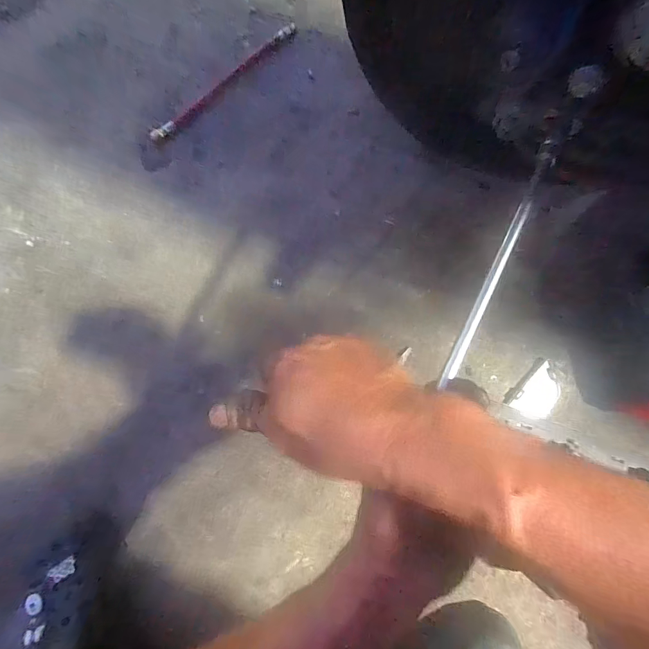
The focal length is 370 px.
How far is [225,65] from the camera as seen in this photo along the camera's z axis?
61.8cm

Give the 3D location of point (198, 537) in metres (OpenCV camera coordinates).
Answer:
(-0.161, 0.272, 0.475)

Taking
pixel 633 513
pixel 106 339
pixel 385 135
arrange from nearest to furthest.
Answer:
pixel 633 513 → pixel 106 339 → pixel 385 135

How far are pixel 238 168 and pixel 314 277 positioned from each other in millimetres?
208

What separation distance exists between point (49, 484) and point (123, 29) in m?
0.73

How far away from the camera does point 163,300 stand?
0.54 meters

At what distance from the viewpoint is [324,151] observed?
0.61 m

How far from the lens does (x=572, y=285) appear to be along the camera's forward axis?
527mm

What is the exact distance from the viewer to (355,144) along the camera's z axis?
61.5cm

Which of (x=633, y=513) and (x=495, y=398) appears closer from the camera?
(x=633, y=513)

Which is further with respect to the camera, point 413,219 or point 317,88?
point 317,88

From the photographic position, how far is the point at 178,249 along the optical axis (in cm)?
55.6

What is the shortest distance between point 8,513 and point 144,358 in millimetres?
251

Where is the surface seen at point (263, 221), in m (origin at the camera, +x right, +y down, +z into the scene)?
(-0.093, -0.156, 0.564)

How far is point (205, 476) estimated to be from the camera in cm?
50.7

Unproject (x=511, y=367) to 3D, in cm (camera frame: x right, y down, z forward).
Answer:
(27.0, 6.3, 53.7)

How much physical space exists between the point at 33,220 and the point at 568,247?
763 mm

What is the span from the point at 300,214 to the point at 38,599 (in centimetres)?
57.9

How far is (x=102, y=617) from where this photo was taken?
0.41 metres

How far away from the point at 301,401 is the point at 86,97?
0.69 meters

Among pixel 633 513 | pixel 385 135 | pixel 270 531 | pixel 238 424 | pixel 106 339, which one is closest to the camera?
pixel 633 513

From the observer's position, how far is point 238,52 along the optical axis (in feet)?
2.06
